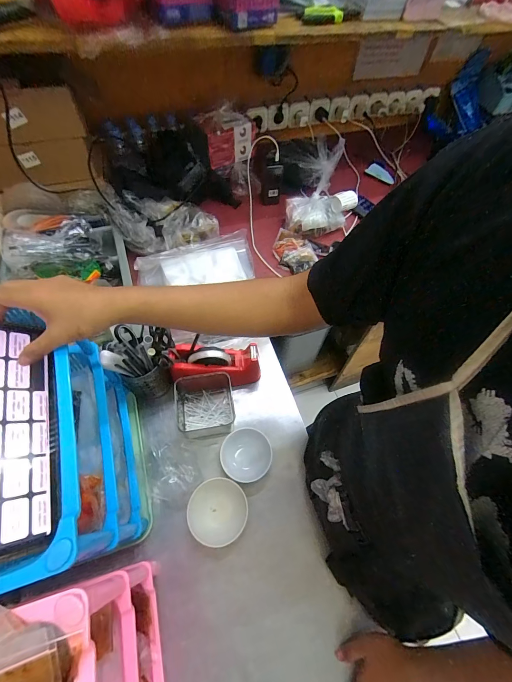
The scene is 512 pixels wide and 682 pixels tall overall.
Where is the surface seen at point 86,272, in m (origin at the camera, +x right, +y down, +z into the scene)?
(-0.372, -0.150, 0.669)

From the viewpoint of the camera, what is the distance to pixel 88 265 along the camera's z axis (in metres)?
0.675

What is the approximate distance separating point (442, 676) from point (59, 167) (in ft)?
4.028

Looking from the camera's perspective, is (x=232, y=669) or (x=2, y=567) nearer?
(x=2, y=567)

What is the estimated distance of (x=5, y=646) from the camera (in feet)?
0.760

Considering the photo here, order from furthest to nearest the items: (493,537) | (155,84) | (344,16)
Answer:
(155,84)
(344,16)
(493,537)

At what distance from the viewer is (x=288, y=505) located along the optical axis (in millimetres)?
600

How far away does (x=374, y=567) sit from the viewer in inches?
16.83

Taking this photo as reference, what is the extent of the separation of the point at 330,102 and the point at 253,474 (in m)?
1.257

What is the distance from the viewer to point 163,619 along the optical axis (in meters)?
0.495

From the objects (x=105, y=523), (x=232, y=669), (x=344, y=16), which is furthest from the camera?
(x=344, y=16)

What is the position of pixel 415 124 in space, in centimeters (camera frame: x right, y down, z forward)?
(62.4, -85.0, 119.1)

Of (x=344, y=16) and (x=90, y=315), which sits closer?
(x=90, y=315)

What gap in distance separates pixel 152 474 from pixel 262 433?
23.3 cm

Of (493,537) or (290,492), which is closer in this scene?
(493,537)

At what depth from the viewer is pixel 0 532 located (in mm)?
281

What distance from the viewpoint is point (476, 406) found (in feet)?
0.709

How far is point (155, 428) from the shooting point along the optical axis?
2.149 feet

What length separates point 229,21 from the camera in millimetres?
596

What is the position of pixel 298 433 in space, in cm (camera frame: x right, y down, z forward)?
(9.3, 20.3, 66.5)

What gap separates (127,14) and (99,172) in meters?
0.390

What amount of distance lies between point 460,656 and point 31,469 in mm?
550

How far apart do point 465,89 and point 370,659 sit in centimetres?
178.2
